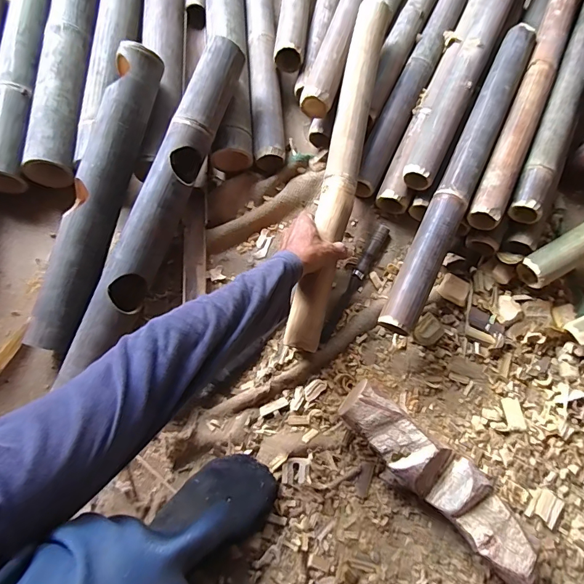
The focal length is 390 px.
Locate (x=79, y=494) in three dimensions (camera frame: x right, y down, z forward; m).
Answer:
(-0.140, 0.134, 0.270)

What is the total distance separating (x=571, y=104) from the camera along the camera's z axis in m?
0.662

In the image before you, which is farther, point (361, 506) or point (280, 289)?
point (361, 506)

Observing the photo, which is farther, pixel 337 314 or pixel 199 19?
pixel 199 19

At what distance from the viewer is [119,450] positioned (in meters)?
0.298

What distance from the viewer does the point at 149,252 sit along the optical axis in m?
0.605

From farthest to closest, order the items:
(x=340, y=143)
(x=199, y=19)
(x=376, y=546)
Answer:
(x=199, y=19) → (x=340, y=143) → (x=376, y=546)

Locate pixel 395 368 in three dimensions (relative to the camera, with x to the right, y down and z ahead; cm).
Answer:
(17.2, 12.6, 63.5)

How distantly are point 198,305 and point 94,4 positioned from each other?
2.434 ft

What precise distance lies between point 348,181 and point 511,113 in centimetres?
33.3

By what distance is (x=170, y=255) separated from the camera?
2.247 feet

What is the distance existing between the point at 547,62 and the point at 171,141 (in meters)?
0.689

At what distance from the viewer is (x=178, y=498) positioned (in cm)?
56.6

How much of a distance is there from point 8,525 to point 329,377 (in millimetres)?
464

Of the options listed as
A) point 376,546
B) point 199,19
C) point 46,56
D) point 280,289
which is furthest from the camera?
point 199,19

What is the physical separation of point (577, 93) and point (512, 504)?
0.709m

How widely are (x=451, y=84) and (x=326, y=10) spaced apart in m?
0.311

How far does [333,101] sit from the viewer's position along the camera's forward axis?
677mm

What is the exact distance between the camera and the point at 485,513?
1.737ft

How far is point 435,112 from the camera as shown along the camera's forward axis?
26.30 inches

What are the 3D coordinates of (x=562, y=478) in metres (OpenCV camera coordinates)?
(0.416, 0.286, 0.582)

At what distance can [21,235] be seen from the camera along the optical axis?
0.697 metres
